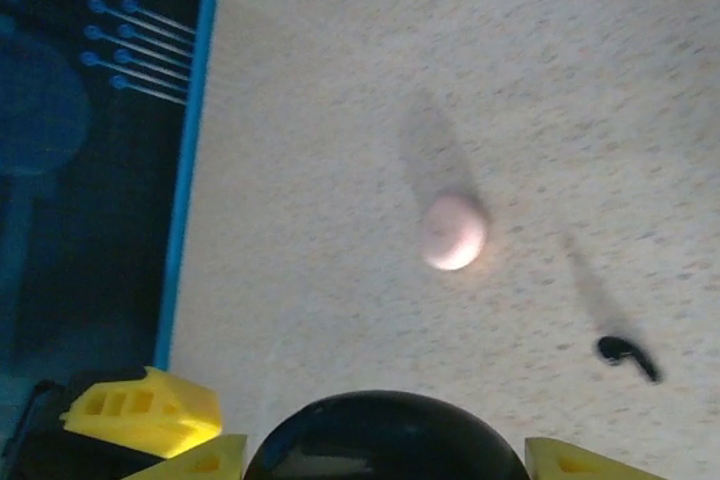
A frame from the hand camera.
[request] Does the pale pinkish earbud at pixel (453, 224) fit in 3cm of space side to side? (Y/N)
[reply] N
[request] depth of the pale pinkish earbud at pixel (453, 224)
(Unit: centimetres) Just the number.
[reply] 32.7
